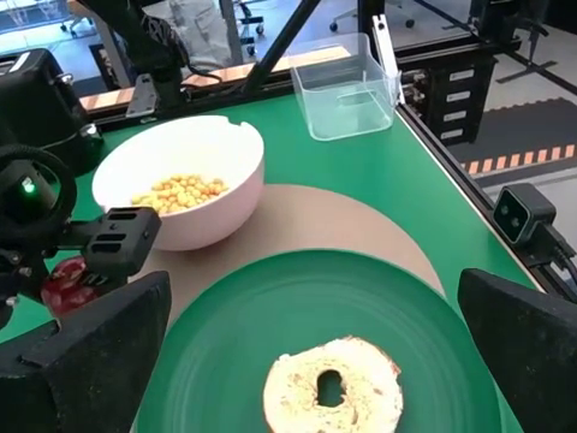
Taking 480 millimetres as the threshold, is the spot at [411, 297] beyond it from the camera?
Nope.
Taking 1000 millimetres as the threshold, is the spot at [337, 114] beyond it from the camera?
Nope.
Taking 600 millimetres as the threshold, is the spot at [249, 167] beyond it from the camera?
Nope.
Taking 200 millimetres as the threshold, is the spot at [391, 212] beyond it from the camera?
Yep.
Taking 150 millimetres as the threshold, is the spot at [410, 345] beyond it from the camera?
Yep.
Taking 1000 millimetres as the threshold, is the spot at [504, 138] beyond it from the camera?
Yep.
